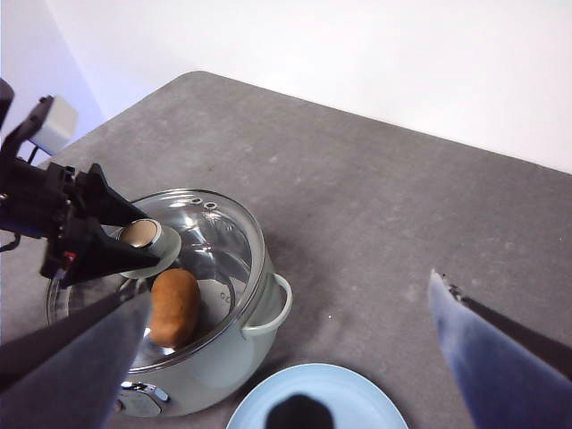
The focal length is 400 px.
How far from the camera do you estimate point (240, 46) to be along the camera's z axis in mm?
906

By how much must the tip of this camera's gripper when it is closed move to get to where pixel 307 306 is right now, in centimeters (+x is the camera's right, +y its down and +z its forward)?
(2.0, 9.9, 40.7)

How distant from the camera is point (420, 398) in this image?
448mm

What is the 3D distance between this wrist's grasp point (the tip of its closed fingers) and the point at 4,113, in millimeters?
291

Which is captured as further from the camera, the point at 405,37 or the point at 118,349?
the point at 405,37

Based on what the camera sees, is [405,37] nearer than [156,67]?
Yes

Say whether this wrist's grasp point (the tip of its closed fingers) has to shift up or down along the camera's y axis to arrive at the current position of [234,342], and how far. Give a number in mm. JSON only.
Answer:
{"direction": "down", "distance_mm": 103}

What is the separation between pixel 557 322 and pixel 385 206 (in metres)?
0.274

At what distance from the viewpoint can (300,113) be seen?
33.66 inches

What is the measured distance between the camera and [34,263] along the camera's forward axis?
0.639 meters

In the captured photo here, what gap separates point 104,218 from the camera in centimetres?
40.7

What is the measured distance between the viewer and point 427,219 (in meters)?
0.620

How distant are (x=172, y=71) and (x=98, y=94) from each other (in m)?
0.483

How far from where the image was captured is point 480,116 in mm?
686

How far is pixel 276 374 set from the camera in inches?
18.09

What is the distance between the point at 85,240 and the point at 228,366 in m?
0.188

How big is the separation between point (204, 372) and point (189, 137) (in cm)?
55.5

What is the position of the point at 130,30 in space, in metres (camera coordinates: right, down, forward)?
(-0.442, -0.495, 1.098)

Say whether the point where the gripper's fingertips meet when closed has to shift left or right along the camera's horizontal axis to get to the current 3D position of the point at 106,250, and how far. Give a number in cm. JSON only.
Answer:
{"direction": "left", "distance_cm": 16.4}

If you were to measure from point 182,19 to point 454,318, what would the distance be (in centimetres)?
102.1

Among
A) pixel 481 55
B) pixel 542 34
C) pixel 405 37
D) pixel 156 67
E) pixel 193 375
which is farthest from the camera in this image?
pixel 156 67

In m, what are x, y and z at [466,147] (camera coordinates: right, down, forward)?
(0.309, -0.117, 0.723)

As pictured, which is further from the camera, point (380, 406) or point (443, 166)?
point (443, 166)

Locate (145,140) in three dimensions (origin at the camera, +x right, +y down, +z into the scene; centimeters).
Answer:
(-30.8, -15.1, 84.1)

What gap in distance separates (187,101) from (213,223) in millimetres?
522

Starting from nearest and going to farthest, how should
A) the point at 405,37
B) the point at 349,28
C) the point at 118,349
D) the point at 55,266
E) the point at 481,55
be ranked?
the point at 118,349 → the point at 55,266 → the point at 481,55 → the point at 405,37 → the point at 349,28

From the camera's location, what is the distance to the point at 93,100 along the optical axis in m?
1.439
